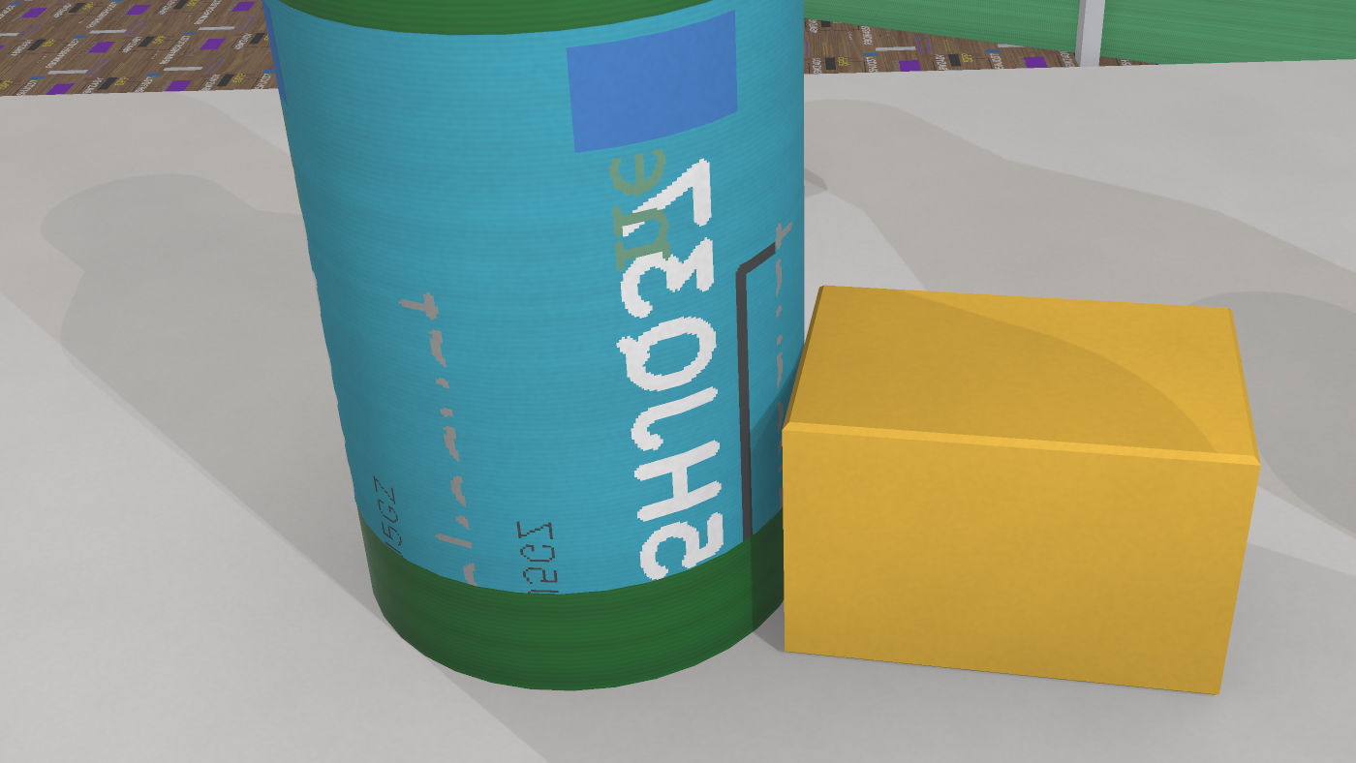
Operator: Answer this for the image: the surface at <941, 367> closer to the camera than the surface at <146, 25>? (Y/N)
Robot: Y
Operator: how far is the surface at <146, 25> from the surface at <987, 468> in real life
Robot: About 3098 mm
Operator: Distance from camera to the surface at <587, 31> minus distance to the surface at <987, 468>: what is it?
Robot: About -26 mm
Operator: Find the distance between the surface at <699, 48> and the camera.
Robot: About 155 mm
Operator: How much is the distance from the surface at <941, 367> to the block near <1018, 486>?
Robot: About 18 mm
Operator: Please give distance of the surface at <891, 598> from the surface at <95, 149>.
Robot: About 225 mm
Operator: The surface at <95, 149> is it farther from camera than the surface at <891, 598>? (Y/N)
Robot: Y
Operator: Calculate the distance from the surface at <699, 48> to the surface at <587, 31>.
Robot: About 12 mm
